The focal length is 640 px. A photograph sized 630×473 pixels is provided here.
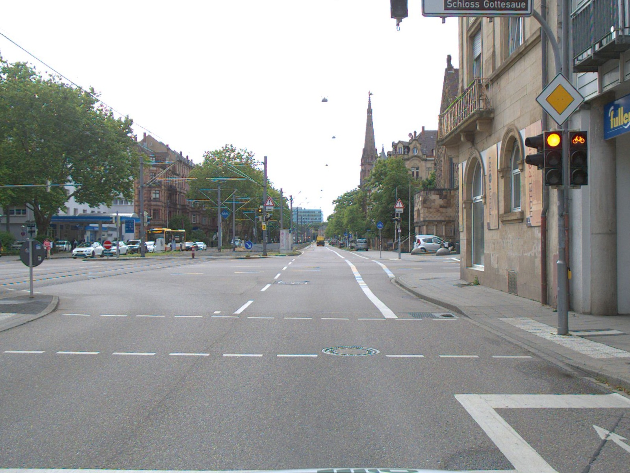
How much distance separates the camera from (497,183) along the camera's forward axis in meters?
17.2

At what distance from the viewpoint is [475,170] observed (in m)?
20.6

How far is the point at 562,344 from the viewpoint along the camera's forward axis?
9.04 metres

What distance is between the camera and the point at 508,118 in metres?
16.2

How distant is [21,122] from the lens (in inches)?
2674

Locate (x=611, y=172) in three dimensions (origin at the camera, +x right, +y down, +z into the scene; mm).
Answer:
(5660, -1157, 11956)

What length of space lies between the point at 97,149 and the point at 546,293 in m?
65.9

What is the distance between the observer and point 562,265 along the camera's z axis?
12718mm

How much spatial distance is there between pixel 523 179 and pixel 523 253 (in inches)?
66.3

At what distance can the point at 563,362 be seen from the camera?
304 inches

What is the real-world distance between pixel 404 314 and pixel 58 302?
747cm

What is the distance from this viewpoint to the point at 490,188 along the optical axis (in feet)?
59.0

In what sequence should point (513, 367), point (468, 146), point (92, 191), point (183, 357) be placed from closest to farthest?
point (513, 367)
point (183, 357)
point (468, 146)
point (92, 191)

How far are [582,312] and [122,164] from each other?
68.4 meters

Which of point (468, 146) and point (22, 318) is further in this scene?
point (468, 146)

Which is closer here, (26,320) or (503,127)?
(26,320)

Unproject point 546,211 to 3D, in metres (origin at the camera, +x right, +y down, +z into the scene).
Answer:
(4.93, -0.50, 13.40)

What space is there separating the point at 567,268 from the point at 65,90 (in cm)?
7190

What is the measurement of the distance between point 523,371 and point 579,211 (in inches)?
244

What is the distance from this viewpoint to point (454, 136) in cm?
2062

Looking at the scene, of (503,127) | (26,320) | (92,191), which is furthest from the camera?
(92,191)

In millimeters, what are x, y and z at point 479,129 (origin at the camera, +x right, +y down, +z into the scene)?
(4659, -2880, 17828)

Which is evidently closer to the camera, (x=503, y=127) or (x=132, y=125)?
(x=503, y=127)
